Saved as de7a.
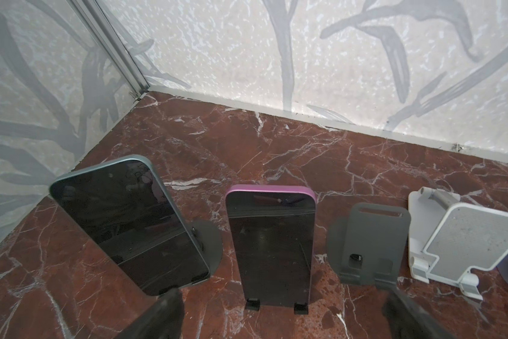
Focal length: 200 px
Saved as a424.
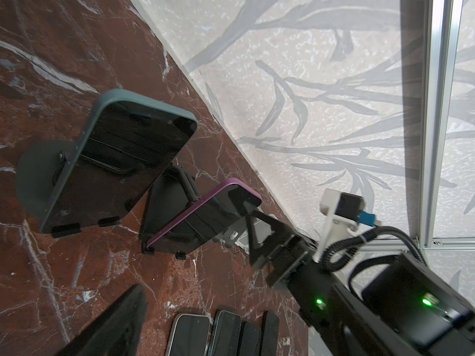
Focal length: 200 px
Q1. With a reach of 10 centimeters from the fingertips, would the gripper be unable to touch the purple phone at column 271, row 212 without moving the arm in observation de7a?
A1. no

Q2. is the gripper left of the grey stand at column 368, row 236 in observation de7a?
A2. yes

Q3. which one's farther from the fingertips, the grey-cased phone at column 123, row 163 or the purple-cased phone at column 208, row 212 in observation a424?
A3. the purple-cased phone

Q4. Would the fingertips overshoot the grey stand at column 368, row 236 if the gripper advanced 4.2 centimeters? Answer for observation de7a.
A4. no

